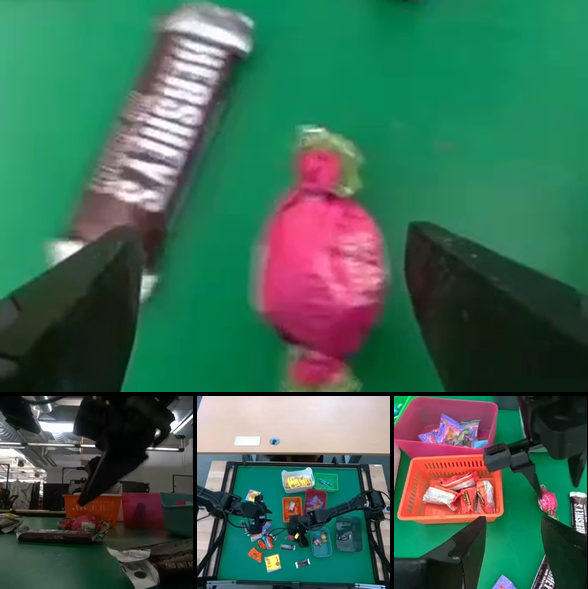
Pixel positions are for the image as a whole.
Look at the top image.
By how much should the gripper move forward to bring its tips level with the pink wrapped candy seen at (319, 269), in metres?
0.015 metres
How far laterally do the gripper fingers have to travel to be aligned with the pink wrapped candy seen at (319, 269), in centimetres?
Right: 1.3 centimetres
